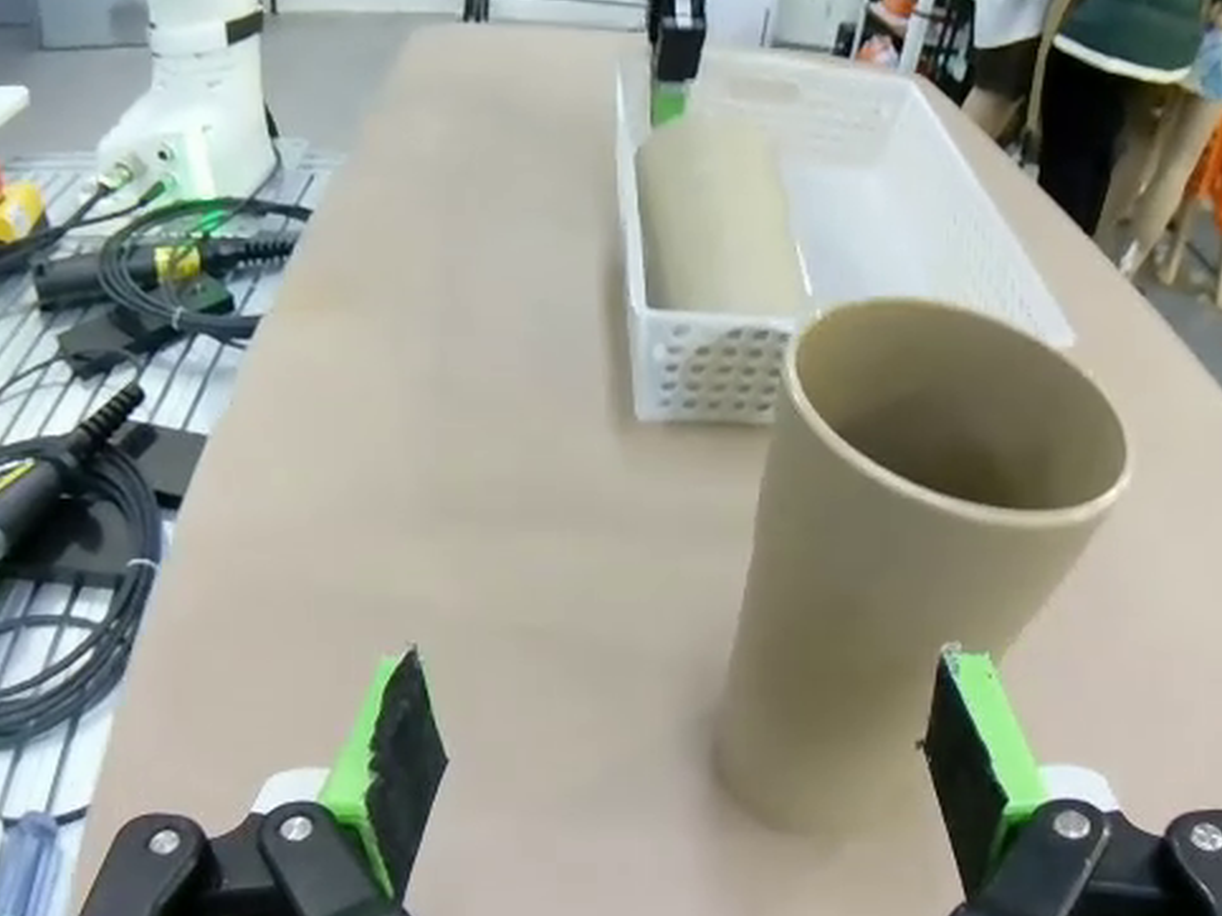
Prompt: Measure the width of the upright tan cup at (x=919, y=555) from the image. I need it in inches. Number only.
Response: 2.8

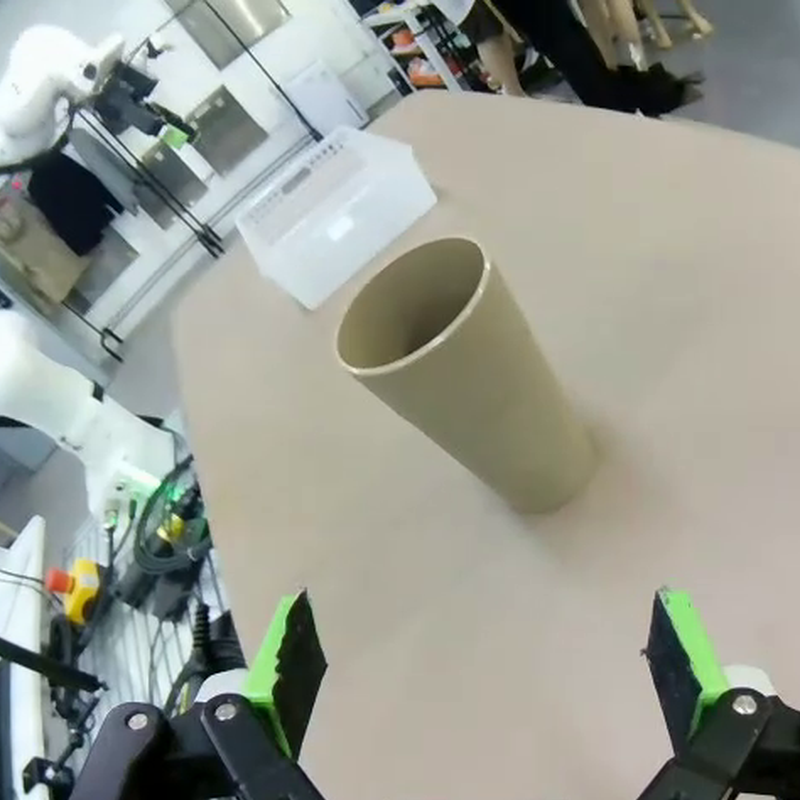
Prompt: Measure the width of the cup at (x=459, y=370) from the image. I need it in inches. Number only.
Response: 2.8

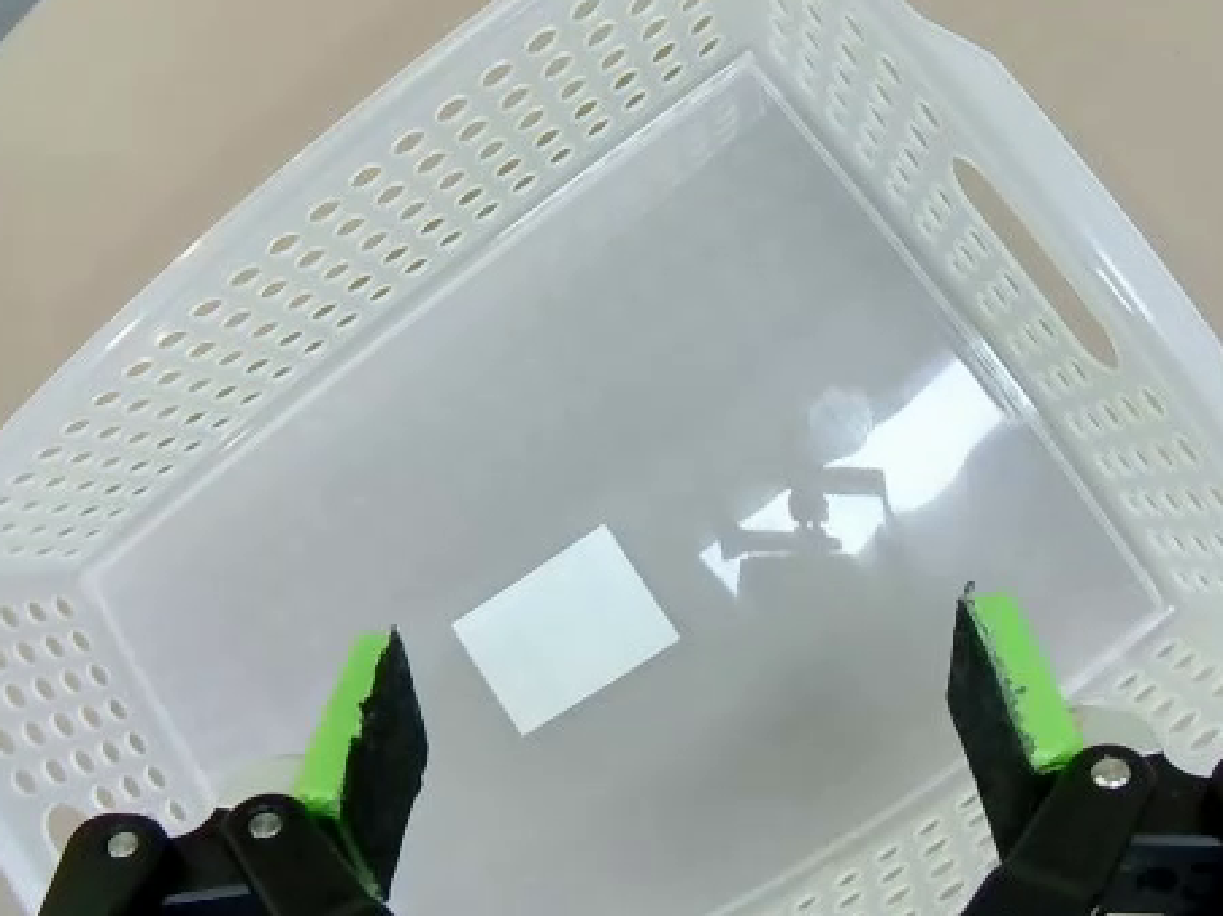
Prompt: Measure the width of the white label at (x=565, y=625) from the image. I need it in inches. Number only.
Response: 1.4

